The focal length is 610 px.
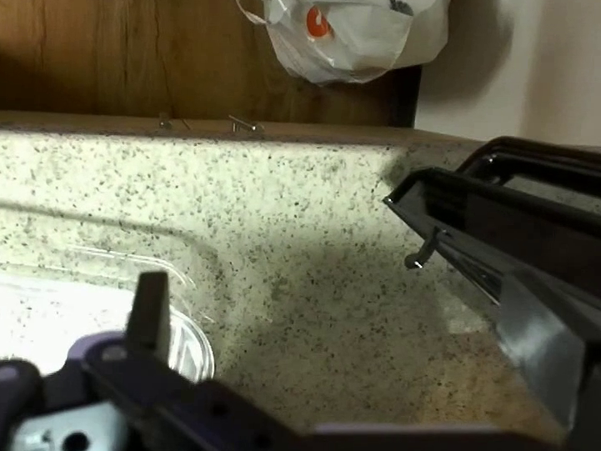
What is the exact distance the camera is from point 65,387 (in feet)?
0.354

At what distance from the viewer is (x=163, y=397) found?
94 mm

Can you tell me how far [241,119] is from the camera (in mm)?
1235

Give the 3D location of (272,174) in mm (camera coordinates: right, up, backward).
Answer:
(-22, 37, -450)

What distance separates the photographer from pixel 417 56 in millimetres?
910

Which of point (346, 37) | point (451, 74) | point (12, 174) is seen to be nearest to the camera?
point (12, 174)

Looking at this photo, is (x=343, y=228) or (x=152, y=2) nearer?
(x=343, y=228)

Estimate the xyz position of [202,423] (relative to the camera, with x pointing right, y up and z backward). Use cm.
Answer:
(-1.4, -2.9, -8.7)

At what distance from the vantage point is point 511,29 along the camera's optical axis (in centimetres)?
95.3

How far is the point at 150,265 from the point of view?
17.42 inches

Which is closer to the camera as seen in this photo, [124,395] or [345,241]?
[124,395]

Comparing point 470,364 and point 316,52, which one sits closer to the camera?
point 470,364

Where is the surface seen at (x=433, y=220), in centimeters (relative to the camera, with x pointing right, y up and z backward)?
(8.1, 0.3, -39.1)

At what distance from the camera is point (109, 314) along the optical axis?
1.451ft

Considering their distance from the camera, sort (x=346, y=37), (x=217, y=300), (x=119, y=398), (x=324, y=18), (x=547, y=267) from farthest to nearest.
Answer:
1. (x=324, y=18)
2. (x=346, y=37)
3. (x=217, y=300)
4. (x=547, y=267)
5. (x=119, y=398)

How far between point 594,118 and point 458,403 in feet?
1.398

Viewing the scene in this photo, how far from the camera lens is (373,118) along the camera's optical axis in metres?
1.324

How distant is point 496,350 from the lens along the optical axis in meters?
0.531

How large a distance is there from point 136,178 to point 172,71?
0.848 meters

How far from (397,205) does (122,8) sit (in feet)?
3.051

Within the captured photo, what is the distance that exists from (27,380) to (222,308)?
1.200 ft

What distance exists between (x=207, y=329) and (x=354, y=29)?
59.1 centimetres

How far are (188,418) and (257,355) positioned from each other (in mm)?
400
